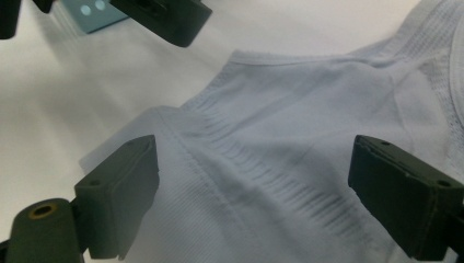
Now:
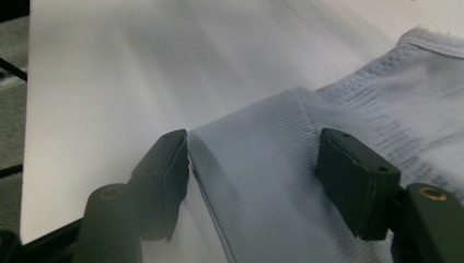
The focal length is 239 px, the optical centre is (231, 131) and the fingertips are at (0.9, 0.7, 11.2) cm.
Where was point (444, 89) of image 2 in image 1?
[258, 86]
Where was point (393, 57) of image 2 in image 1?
[223, 73]
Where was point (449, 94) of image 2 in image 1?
[261, 89]
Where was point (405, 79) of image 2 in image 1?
[233, 85]
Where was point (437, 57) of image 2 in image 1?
[249, 67]
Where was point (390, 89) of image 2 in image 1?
[224, 94]
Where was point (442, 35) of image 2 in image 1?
[249, 52]
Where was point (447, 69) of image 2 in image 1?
[256, 73]
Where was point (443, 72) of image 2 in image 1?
[255, 76]
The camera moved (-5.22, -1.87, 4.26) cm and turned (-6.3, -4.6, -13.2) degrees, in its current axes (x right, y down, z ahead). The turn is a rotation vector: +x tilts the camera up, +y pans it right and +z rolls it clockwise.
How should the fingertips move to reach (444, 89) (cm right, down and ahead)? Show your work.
In image 1: (258, 86)
Lens distortion: small
Corrected for the turn = (258, 86) rotated by (6.3, 4.6, 13.2) degrees = (292, 67)
Parallax in x = 292 - 444 = -152 px
Pixels from centre = 292 - 231 = 61 px
Depth = (focal length * move right - pixels from centre * move ahead) / parallax = (239 * (-5.22) - 61 * 4.26) / (-152) = (-1247.58 - 259.86) / (-152) = -1507.44 / (-152) = 9.9 cm
Right of the camera: about 9.0 cm
Down from the camera: about -1.8 cm
From the fingertips = (right, down, depth) - fingertips = (9.0, -1.8, 9.9) - (0.9, 0.7, 11.2) = (8.1, -2.5, -1.3) cm
Between the fingers? no
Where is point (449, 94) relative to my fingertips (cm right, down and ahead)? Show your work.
In image 1: (261, 89)
Lens distortion: small
Corrected for the turn = (261, 89) rotated by (6.3, 4.6, 13.2) degrees = (294, 71)
Parallax in x = 294 - 449 = -155 px
Pixels from centre = 294 - 231 = 63 px
Depth = (focal length * move right - pixels from centre * move ahead) / parallax = (239 * (-5.22) - 63 * 4.26) / (-155) = (-1247.58 - 268.38) / (-155) = -1515.96 / (-155) = 9.8 cm
Right of the camera = (x - centre x) * depth / focal length = (449 - 231) * 9.8 / 239 = 8.9 cm
Down from the camera = (y - centre y) * depth / focal length = (94 - 131) * 9.8 / 239 = -1.5 cm
From the fingertips = (right, down, depth) - fingertips = (8.9, -1.5, 9.8) - (0.9, 0.7, 11.2) = (8.0, -2.2, -1.4) cm
Between the fingers? no
